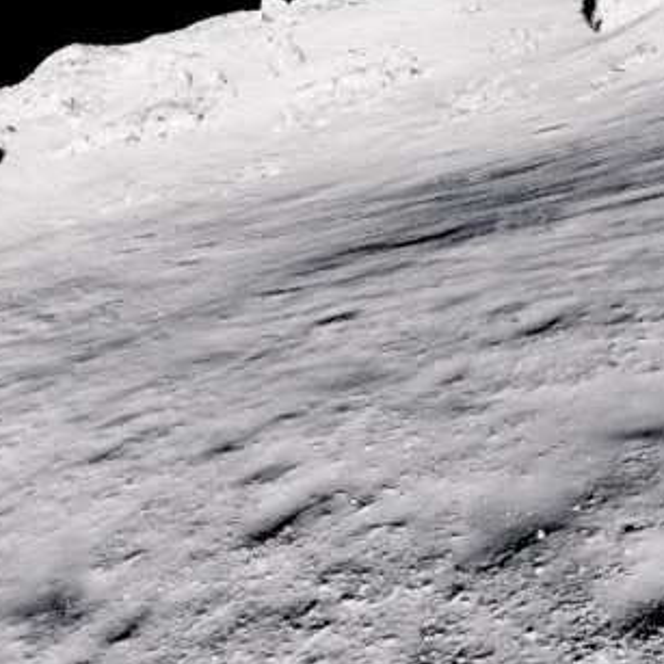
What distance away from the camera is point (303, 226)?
79.3 feet

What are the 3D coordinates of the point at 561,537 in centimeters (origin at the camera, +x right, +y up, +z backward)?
(149, -133, -474)

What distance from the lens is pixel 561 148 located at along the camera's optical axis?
1049 inches

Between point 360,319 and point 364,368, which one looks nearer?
point 364,368

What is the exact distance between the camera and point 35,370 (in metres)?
15.0

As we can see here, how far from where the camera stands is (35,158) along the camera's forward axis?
1973 inches

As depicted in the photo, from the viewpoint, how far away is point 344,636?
4.64 meters

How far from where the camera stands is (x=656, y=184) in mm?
14653

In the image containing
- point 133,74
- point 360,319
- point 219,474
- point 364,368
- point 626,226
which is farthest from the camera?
point 133,74

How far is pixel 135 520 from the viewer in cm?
731

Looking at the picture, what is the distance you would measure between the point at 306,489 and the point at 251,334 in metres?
6.13

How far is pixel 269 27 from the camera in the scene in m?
61.7

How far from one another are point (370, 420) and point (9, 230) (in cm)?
3892

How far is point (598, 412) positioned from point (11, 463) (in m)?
8.35

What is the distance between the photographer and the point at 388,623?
461cm

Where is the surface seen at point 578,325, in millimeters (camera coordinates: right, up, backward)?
(2795, 103, -8083)

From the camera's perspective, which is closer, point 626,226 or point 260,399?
point 260,399

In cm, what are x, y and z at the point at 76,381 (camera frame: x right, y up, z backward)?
(-493, -92, -1313)

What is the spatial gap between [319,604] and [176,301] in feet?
43.0

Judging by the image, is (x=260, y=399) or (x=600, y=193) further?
(x=600, y=193)

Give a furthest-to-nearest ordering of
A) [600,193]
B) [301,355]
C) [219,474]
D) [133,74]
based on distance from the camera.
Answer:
[133,74] → [600,193] → [301,355] → [219,474]

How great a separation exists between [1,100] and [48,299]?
157 ft

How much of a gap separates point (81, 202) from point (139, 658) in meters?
41.2
